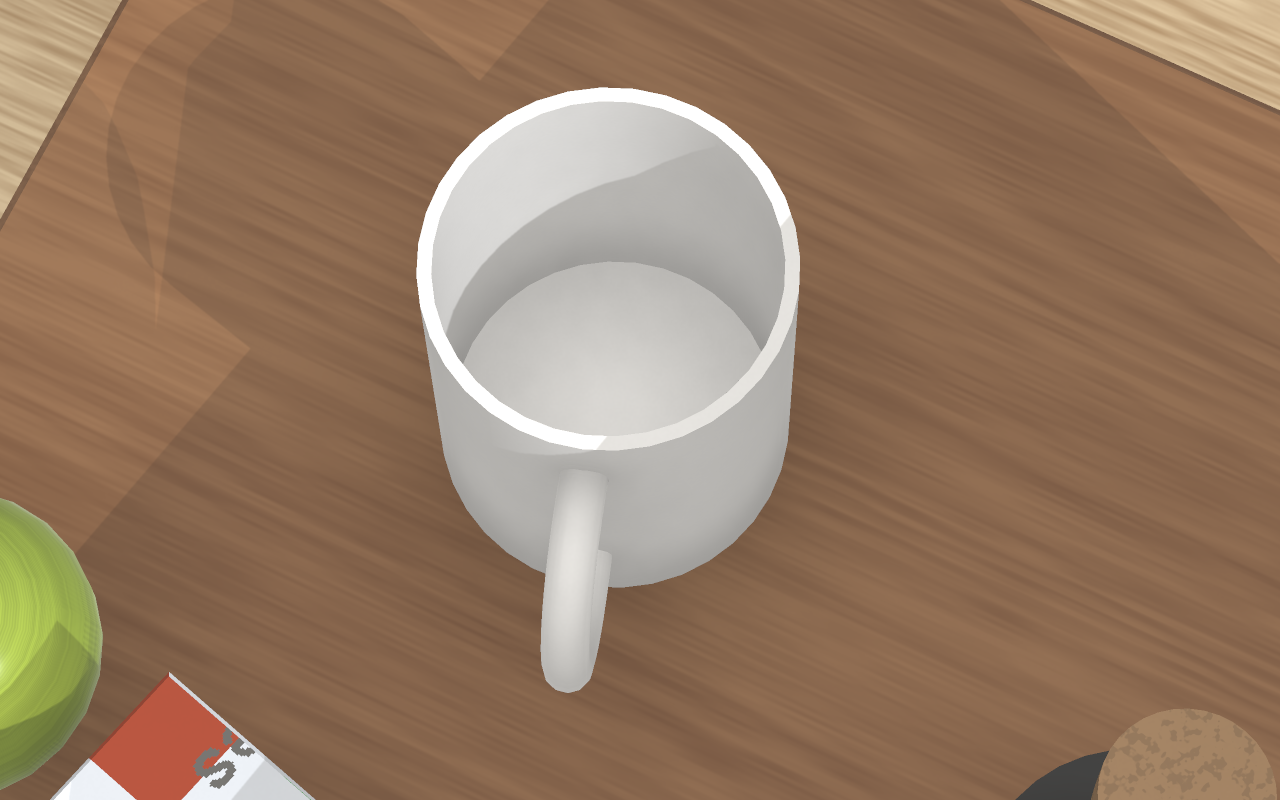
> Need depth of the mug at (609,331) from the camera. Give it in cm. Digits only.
107.2
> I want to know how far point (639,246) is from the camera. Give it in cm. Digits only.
106.6
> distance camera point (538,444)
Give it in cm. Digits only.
96.5
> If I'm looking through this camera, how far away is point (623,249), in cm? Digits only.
106.8
